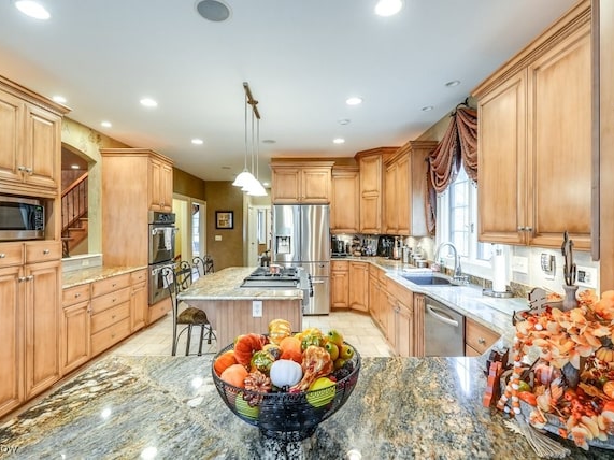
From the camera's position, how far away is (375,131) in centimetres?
429

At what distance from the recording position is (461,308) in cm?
205

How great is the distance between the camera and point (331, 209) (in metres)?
5.60

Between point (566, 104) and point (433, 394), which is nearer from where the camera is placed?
point (433, 394)

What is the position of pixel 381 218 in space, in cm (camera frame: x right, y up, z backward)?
(122, 19, -515)

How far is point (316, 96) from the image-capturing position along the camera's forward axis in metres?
3.13

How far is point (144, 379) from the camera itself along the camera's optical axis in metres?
1.10

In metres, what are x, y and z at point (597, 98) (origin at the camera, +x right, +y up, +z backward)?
(0.82, 0.37, -0.90)

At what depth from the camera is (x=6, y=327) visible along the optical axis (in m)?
2.23

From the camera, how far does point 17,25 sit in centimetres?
201

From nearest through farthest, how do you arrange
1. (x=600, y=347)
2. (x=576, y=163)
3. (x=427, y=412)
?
(x=600, y=347) < (x=427, y=412) < (x=576, y=163)

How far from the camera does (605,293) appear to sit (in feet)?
2.49

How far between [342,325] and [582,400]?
405 cm

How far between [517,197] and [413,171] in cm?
219

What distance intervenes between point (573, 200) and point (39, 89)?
14.0 feet

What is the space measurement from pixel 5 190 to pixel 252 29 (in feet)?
7.02

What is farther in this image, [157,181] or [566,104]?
[157,181]

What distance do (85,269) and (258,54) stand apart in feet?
11.3

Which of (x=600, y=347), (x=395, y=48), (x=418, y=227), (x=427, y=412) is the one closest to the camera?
(x=600, y=347)

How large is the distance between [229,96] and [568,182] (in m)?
2.79

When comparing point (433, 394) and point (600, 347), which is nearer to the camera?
point (600, 347)

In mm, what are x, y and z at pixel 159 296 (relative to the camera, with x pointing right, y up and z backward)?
(-2187, -979, -4591)

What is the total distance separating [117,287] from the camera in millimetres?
3697
